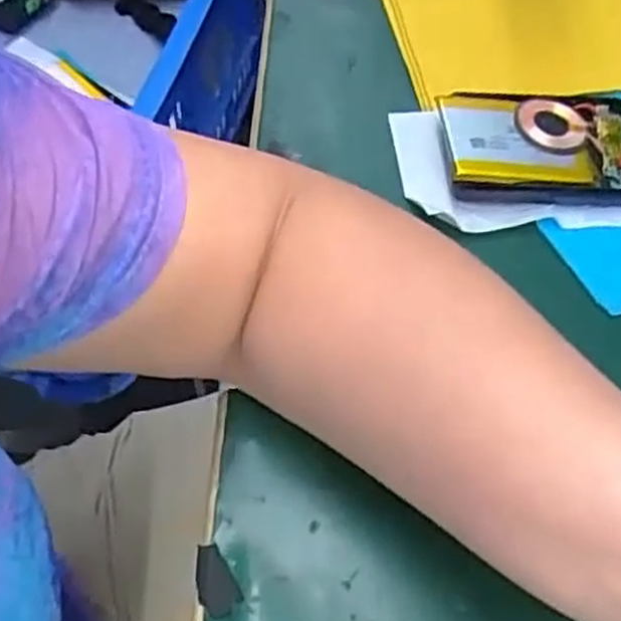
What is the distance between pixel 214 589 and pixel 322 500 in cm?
5.6

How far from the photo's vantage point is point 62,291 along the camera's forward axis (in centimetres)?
24.1

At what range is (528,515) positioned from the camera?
24.1cm

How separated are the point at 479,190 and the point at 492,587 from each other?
200 mm

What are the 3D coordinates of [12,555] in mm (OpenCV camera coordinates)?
(-99, 81, 272)

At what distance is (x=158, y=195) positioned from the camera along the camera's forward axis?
0.835ft

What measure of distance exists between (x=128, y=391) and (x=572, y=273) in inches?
13.31

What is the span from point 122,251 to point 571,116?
29.2 centimetres

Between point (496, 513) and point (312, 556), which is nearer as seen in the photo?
point (496, 513)

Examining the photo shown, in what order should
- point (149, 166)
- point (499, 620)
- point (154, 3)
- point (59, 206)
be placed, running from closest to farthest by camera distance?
point (59, 206) < point (149, 166) < point (499, 620) < point (154, 3)

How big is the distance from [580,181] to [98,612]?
347 mm

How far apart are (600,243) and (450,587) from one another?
19.6 centimetres

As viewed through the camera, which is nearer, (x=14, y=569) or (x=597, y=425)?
(x=597, y=425)

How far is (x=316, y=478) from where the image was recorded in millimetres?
347

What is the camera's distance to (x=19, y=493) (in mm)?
282

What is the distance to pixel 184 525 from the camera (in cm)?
46.4

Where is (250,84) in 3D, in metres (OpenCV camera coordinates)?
(-0.056, -0.213, 0.741)

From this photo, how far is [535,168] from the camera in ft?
1.36

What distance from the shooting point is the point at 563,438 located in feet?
0.77

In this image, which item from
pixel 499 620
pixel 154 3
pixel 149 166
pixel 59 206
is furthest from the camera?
pixel 154 3

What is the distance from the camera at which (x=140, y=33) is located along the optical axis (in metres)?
0.81

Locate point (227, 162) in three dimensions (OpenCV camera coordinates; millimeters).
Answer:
(-32, -58, 309)

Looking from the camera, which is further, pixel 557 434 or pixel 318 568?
pixel 318 568
